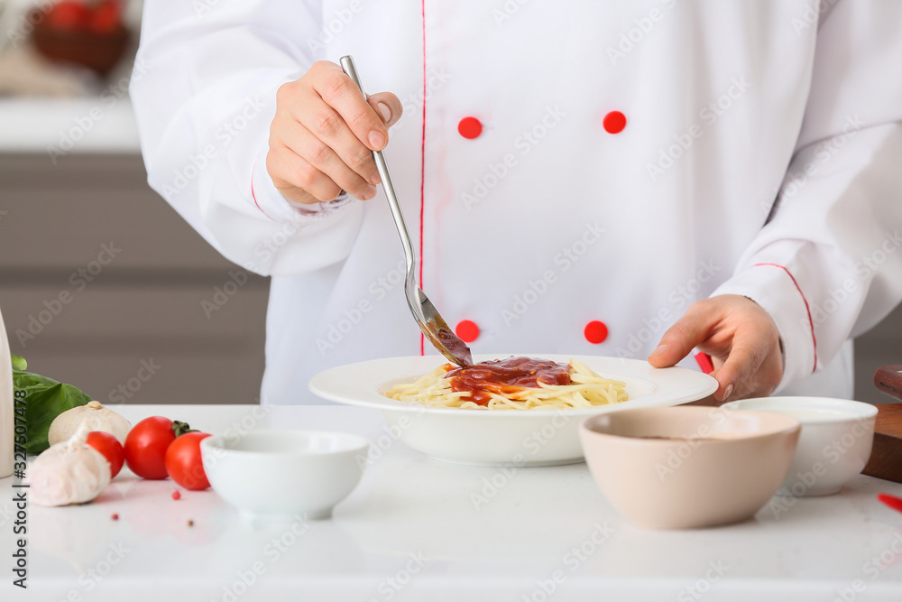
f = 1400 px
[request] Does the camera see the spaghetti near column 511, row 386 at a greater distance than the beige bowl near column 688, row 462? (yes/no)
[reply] yes
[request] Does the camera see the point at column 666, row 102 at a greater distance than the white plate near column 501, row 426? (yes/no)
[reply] yes
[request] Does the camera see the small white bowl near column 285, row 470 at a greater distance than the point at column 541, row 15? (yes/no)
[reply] no
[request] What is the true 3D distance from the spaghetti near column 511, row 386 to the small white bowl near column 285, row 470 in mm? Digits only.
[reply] 206
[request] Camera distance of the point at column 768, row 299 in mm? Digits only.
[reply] 1087
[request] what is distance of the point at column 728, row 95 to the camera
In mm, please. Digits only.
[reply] 1190
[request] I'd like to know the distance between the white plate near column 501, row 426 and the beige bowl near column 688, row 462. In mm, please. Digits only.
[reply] 143
